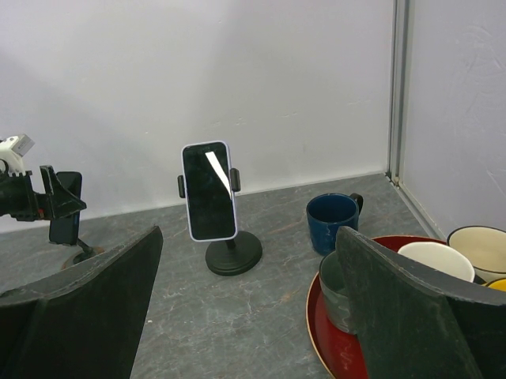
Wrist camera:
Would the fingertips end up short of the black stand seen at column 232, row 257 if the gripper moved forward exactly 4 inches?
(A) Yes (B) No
(A)
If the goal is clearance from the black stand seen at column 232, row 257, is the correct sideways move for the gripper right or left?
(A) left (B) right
(B)
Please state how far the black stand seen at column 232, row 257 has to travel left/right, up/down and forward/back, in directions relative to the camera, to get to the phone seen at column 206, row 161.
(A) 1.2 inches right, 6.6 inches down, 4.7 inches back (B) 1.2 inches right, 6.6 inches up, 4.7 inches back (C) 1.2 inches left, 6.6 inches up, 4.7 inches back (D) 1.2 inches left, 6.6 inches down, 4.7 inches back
(C)
